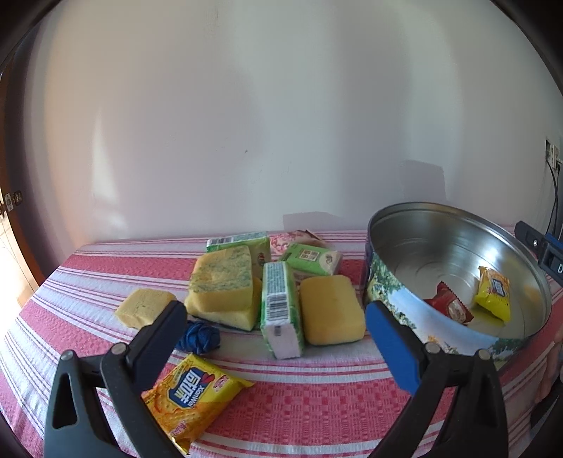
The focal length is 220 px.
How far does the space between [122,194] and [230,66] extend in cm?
30.2

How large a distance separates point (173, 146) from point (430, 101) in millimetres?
406

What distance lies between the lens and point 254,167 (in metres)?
0.301

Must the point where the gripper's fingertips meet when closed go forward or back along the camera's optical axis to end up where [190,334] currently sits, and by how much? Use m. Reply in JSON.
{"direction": "forward", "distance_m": 0.023}

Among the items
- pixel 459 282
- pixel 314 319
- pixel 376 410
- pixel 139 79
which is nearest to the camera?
pixel 376 410

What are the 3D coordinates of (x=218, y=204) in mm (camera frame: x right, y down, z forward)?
(-94, -54, 335)

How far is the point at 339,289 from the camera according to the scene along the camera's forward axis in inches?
7.24

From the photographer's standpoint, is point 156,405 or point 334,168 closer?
point 156,405

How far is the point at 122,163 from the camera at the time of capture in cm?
30.5

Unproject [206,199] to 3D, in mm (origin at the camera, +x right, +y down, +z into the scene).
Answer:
(-115, -62, 332)

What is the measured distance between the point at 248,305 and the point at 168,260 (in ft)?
0.614

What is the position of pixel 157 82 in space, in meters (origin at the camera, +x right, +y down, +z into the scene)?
(-0.188, -0.243, 0.234)

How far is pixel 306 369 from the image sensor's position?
5.61 inches

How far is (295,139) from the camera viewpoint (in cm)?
27.6

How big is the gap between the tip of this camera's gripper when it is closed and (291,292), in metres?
0.035

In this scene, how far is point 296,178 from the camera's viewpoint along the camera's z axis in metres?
0.303

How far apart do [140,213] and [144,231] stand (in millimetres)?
39

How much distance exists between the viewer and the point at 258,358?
0.156 m

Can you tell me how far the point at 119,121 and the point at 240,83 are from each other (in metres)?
0.230

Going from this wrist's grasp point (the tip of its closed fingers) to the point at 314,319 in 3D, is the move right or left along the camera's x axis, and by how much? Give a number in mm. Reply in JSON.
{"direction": "right", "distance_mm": 30}

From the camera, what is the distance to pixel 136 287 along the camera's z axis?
23.9 cm

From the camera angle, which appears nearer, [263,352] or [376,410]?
[376,410]

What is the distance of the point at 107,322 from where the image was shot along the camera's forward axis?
18.5cm

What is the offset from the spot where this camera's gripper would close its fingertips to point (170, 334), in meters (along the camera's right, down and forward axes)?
(-0.047, 0.008, -0.049)

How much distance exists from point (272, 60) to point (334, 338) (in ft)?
1.074

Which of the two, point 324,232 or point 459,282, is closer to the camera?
point 459,282

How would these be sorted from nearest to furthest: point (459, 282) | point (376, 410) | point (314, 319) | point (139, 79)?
point (376, 410) → point (314, 319) → point (459, 282) → point (139, 79)
